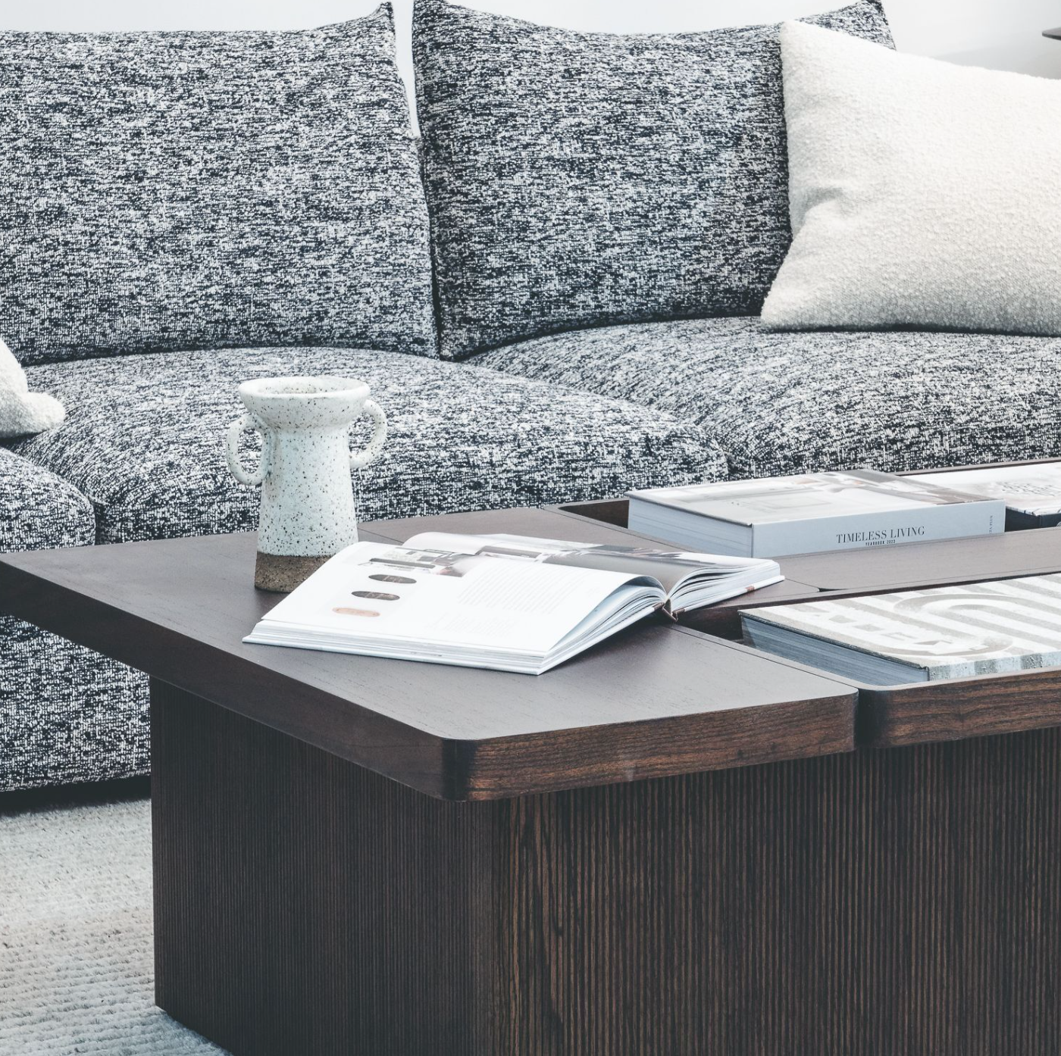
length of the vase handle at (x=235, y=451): 6cm
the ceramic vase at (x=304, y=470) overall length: 19cm
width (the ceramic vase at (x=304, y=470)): 12cm
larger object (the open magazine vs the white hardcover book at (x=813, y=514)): the open magazine
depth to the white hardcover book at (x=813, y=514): 240cm
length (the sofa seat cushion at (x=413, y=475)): 85cm
